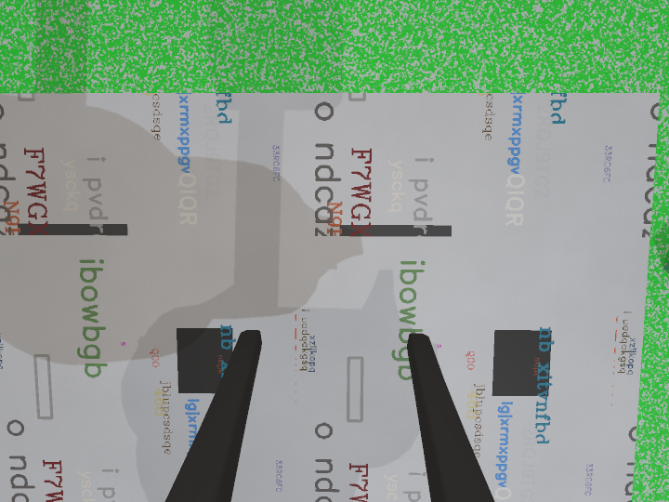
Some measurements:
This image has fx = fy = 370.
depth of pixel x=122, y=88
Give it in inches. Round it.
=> Approx. 6 in
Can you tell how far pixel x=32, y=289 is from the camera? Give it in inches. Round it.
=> Approx. 6 in
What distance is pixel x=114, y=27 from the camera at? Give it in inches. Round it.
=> Approx. 6 in
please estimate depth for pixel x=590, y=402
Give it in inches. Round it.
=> Approx. 6 in
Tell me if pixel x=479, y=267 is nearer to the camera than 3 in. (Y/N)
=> N
